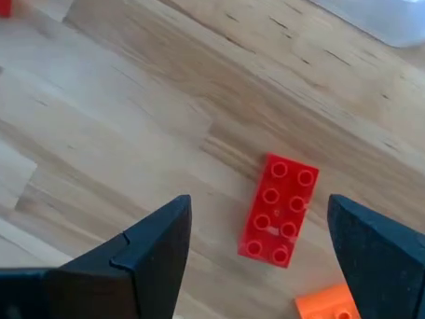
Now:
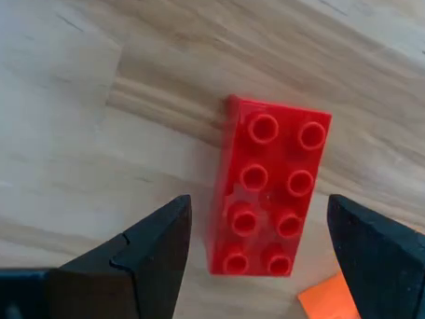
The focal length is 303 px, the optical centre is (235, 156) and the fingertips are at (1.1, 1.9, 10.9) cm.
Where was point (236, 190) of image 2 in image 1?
[259, 202]
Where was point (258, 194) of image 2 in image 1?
[272, 206]
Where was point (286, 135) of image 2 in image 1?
[291, 176]
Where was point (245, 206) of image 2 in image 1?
[264, 212]
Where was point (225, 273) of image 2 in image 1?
[246, 252]
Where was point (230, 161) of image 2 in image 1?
[259, 187]
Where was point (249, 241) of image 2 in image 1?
[263, 234]
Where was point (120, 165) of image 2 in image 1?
[198, 183]
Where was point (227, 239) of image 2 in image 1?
[250, 230]
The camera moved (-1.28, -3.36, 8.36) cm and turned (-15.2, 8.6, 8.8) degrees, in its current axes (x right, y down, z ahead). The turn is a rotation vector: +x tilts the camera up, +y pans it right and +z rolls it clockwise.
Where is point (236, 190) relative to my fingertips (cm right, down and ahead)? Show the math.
Same point in image 1: (259, 202)
Lens distortion: small
With the camera's turn undone = (259, 202) rotated by (15.2, -8.6, -8.8) degrees = (214, 121)
Shift in y = 121 - 190 = -69 px
Pixels from centre = 121 - 156 = -35 px
Depth = (focal length · move down - pixels from centre · move ahead) / shift = (303 · (-3.36) - (-35) · 8.36) / (-69) = (-1018.08 - (-292.6)) / (-69) = -725.48 / (-69) = 10.5 cm
Right of the camera = (x - centre x) · depth / focal length = (236 - 235) · 10.5 / 303 = 0.0 cm
Down from the camera = (y - centre y) · depth / focal length = (190 - 156) · 10.5 / 303 = 1.2 cm
From the fingertips = (right, down, depth) - fingertips = (0.0, 1.2, 10.5) - (1.1, 1.9, 10.9) = (-1.1, -0.7, -0.4) cm
Between the fingers? yes
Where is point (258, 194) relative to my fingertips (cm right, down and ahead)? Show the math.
Same point in image 1: (272, 206)
Lens distortion: small
With the camera's turn undone = (272, 206) rotated by (15.2, -8.6, -8.8) degrees = (227, 122)
Shift in y = 122 - 194 = -72 px
Pixels from centre = 122 - 156 = -34 px
Depth = (focal length · move down - pixels from centre · move ahead) / shift = (303 · (-3.36) - (-34) · 8.36) / (-72) = (-1018.08 - (-284.24)) / (-72) = -733.84 / (-72) = 10.2 cm
Right of the camera = (x - centre x) · depth / focal length = (258 - 235) · 10.2 / 303 = 0.8 cm
Down from the camera = (y - centre y) · depth / focal length = (194 - 156) · 10.2 / 303 = 1.3 cm
From the fingertips = (right, down, depth) - fingertips = (0.8, 1.3, 10.2) - (1.1, 1.9, 10.9) = (-0.3, -0.6, -0.7) cm
Between the fingers? yes
